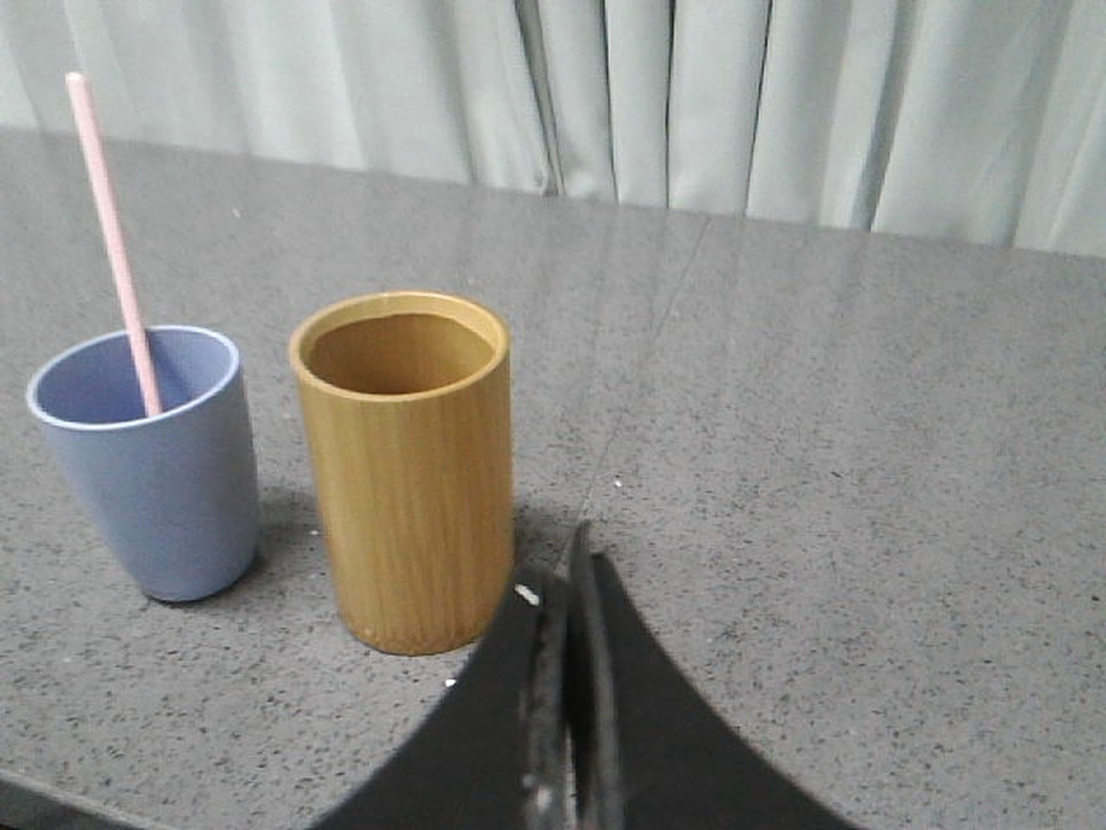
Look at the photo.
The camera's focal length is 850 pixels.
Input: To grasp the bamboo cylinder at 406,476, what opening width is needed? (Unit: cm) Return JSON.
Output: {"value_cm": 7.7}
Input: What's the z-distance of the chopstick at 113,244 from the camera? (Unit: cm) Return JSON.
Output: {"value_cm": 36.5}
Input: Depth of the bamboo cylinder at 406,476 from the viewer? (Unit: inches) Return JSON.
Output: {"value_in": 12.1}
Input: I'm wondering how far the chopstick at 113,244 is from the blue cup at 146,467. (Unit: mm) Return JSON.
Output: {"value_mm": 104}
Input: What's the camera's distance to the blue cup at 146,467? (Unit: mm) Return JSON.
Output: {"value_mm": 328}
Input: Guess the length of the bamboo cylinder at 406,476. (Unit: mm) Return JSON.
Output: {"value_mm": 152}
